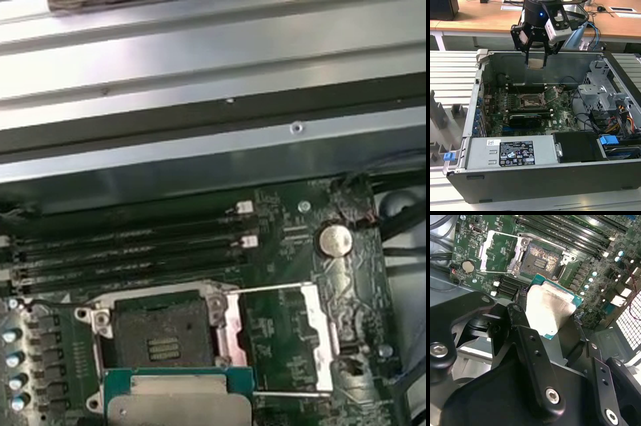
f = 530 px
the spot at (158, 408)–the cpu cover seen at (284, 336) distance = 18.5 cm
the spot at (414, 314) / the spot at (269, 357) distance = 10.0 cm
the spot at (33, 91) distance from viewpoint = 35.6 cm
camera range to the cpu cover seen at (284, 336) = 32.8 cm
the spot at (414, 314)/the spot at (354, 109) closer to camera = the spot at (354, 109)
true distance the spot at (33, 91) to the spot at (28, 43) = 3.5 cm
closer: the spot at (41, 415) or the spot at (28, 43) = the spot at (41, 415)
